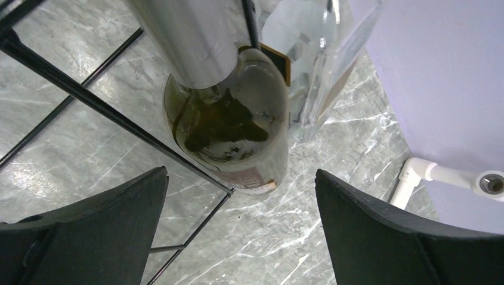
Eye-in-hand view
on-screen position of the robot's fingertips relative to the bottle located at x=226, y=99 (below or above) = below
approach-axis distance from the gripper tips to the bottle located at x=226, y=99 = 0.014 m
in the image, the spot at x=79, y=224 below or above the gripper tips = below
